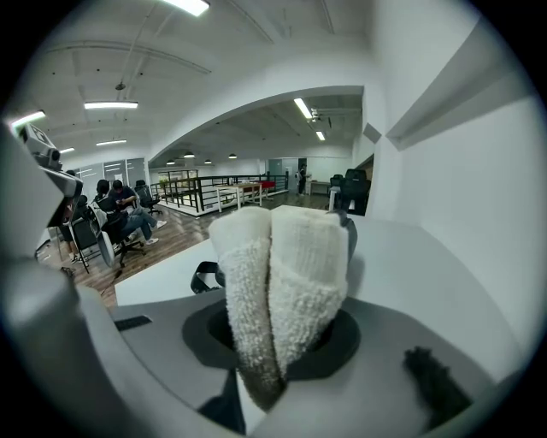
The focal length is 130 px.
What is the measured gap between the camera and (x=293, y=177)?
18.746 feet

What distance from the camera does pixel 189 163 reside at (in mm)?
4895

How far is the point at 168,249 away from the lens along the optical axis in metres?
1.63

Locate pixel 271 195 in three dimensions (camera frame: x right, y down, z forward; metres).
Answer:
(-0.187, -1.151, 5.782)

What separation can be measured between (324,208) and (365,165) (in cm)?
179.4

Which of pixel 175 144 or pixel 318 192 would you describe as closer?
pixel 175 144

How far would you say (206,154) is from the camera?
500.3 cm

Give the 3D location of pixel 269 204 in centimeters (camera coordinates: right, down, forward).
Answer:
(-20.0, -57.3, 437.4)

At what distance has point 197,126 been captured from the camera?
2.21 meters

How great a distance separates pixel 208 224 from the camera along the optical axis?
2.60 metres

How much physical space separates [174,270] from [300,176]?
230.42 inches

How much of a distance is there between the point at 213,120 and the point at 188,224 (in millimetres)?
2275

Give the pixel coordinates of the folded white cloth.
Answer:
(286, 265)

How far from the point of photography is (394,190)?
3.327ft

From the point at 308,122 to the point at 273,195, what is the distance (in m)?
3.32

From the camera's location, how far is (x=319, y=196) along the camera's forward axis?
5.95 metres

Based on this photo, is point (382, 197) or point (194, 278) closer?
point (194, 278)

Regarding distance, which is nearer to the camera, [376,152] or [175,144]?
[376,152]
